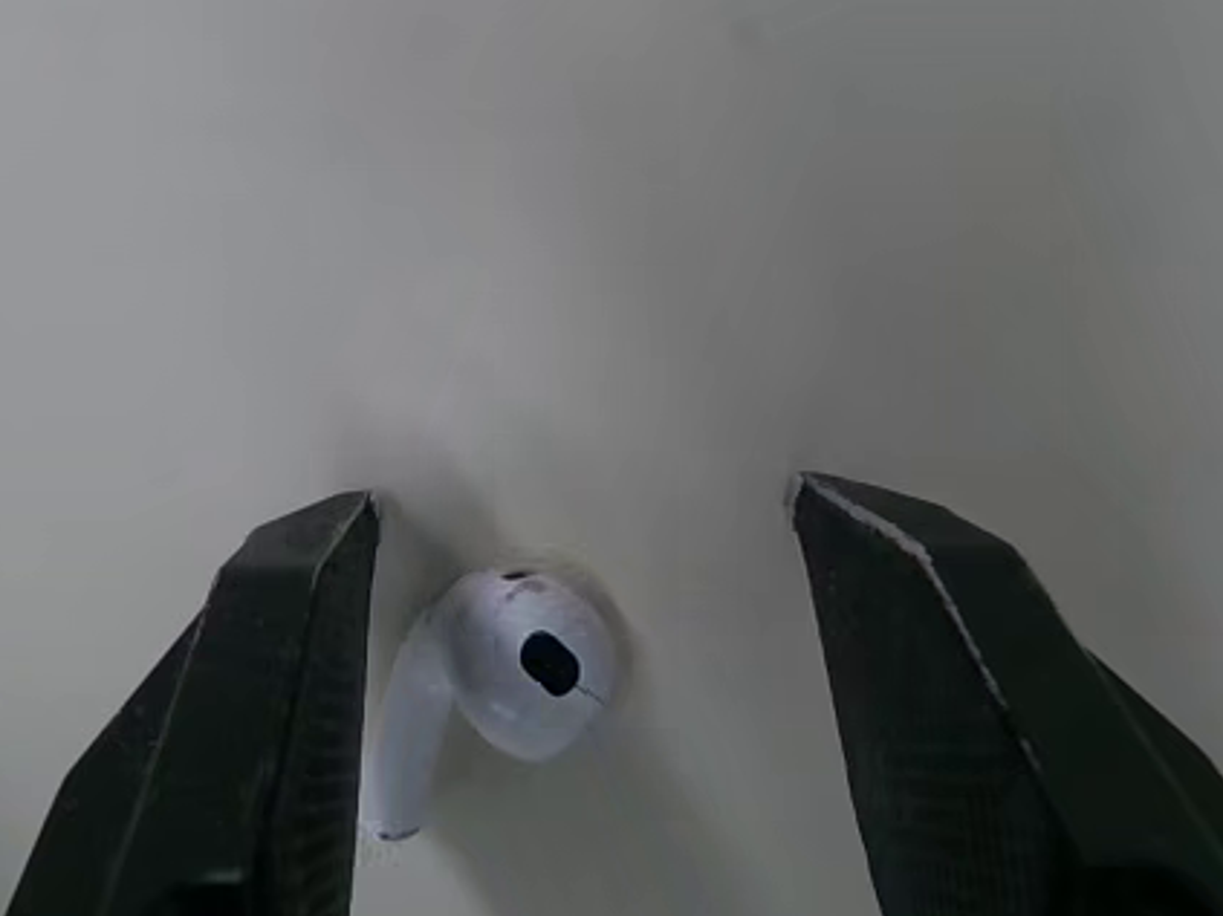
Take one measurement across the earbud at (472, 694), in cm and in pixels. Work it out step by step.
Real size: about 1.6 cm
Edge pixels: (424, 607), (507, 756)
Apparent size = sqrt((507 - 424)^2 + (756 - 607)^2) = 171 px
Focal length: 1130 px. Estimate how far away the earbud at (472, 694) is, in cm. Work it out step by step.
Distance = focal length * real size / apparent size = 1130 * 1.6 / 171 = 10.6 cm
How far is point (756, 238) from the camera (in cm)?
9.5
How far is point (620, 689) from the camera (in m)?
0.104
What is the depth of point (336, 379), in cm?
10.2
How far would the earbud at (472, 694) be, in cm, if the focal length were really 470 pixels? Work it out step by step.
Distance = focal length * real size / apparent size = 470 * 1.6 / 171 = 4.4 cm
